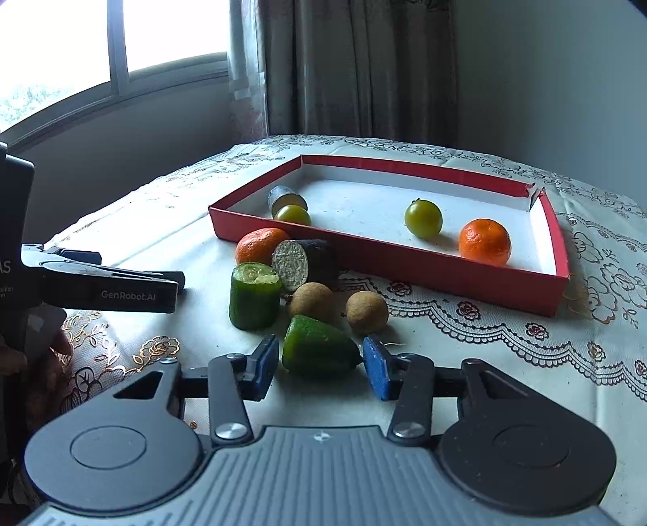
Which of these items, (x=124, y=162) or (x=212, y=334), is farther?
(x=124, y=162)

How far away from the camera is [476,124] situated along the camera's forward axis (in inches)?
41.30

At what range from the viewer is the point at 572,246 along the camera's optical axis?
24.1cm

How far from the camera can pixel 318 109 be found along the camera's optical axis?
800 mm

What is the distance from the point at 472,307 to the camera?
0.191 metres

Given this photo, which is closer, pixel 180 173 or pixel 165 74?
pixel 180 173

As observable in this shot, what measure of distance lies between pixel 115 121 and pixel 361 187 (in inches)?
32.84

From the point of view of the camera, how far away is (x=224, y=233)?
286 millimetres

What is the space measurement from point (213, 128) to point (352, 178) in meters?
0.697

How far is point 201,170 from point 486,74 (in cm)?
113.9

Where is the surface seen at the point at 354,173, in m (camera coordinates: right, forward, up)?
(0.044, 0.385, 0.126)

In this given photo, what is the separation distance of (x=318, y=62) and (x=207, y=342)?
841 millimetres

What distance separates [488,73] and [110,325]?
136.8cm

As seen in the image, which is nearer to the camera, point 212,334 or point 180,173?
point 212,334

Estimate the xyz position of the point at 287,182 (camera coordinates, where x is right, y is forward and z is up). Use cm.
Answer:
(-4.3, 38.7, 11.4)

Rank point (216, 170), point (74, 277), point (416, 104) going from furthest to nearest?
point (416, 104)
point (216, 170)
point (74, 277)

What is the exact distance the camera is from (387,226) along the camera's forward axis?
0.943ft

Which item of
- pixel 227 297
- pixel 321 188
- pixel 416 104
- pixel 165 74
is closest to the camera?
pixel 227 297

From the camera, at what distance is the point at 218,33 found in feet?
2.404

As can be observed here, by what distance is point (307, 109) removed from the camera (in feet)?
2.540

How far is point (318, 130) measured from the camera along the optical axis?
82.7cm

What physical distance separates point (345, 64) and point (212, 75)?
1.390 feet

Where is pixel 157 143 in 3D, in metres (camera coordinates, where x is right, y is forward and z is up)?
(-0.514, 0.793, 0.393)
